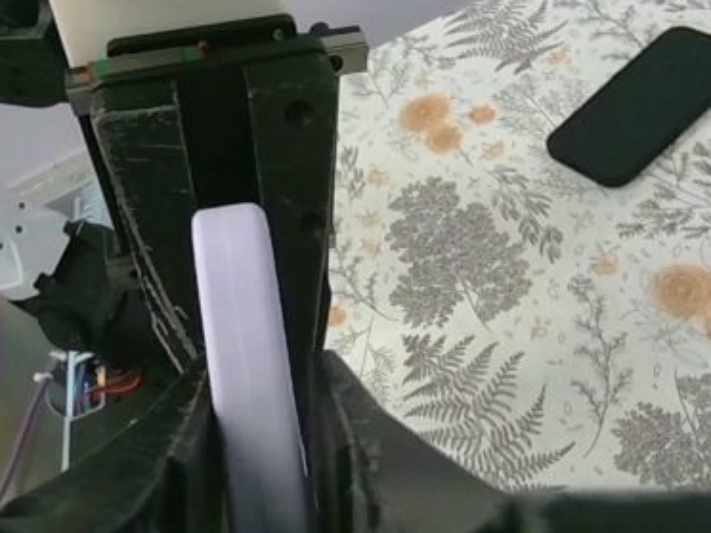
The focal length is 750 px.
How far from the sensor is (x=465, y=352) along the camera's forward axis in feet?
1.784

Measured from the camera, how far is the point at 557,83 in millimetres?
653

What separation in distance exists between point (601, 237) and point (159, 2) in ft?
1.439

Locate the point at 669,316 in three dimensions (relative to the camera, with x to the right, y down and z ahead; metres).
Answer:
(0.202, 0.032, 0.507)

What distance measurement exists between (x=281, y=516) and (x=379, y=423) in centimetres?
2.0

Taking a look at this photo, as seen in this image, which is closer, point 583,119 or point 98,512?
point 98,512

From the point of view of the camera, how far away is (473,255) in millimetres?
588

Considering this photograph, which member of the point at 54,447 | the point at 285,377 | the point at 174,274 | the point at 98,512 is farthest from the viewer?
the point at 54,447

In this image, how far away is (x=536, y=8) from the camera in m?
0.713

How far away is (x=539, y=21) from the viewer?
0.701 meters

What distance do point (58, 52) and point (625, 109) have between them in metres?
0.461

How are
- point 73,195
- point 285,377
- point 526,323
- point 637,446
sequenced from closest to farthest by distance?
1. point 285,377
2. point 637,446
3. point 526,323
4. point 73,195

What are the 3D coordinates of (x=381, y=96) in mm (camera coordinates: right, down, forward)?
(23, -162, 722)

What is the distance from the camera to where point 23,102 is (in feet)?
0.963

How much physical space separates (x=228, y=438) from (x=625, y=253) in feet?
1.586

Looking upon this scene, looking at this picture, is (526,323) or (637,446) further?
(526,323)

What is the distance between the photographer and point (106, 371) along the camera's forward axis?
0.648 metres

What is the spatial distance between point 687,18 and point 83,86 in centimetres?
58.9

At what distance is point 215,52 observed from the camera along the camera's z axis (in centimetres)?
18.9

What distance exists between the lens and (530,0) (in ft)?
2.366

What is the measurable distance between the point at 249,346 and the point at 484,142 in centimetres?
56.1

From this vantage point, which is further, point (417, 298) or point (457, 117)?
point (457, 117)

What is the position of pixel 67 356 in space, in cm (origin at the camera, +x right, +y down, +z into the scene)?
(-27.4, 8.6, 68.7)
